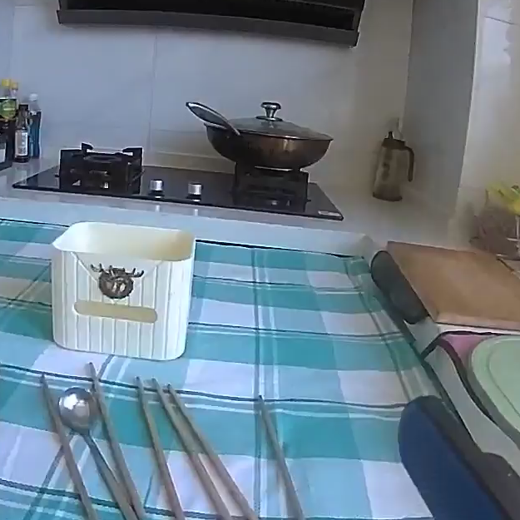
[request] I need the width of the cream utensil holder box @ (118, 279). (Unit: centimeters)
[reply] 15.9 cm
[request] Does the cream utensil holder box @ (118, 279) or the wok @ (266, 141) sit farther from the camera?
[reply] the wok
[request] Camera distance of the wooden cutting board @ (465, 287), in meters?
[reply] 0.668 m
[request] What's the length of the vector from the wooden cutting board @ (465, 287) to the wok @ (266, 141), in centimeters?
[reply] 59.8 cm
